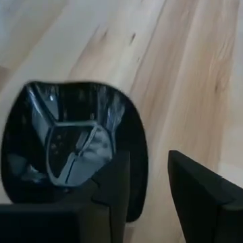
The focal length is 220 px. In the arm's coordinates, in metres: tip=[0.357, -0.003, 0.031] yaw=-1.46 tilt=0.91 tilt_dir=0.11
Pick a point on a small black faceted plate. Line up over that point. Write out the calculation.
Small black faceted plate: pixel (61, 144)
Where the gripper would land: (146, 183)
Gap right in the image ~ -0.055 m
Gap up in the image ~ 0.022 m
Image right, in the arm's axes = (cos(yaw), sin(yaw)) = (cos(-1.46), sin(-1.46)) = (0.111, -0.994)
Image up, in the arm's axes = (-sin(yaw), cos(yaw)) = (0.994, 0.111)
Move = gap right * image right + gap up * image up = -0.055 * (0.111, -0.994) + 0.022 * (0.994, 0.111) = (0.016, 0.057) m
Target = tip + move = (0.357, -0.003) + (0.016, 0.057) = (0.373, 0.054) m
Distance to move = sqrt(0.016**2 + 0.057**2) = 0.059 m
Lined up before moving (within 0.02 m)? 0.059 >= 0.02, so no
